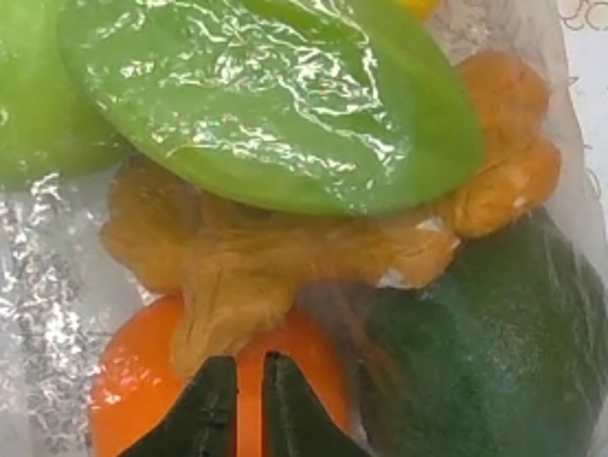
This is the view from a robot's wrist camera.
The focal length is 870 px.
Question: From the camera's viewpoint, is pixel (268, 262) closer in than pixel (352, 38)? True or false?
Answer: false

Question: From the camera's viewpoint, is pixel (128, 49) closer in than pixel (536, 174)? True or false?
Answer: true

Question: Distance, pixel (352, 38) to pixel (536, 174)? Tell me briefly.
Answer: The straight-line distance between pixel (352, 38) and pixel (536, 174) is 6.2cm.

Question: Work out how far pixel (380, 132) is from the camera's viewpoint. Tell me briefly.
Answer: From where the picture was taken, pixel (380, 132) is about 18.5cm away.

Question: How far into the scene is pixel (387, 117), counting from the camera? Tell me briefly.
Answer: From where the picture was taken, pixel (387, 117) is about 18.5cm away.

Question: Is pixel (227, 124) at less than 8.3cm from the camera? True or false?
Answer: false

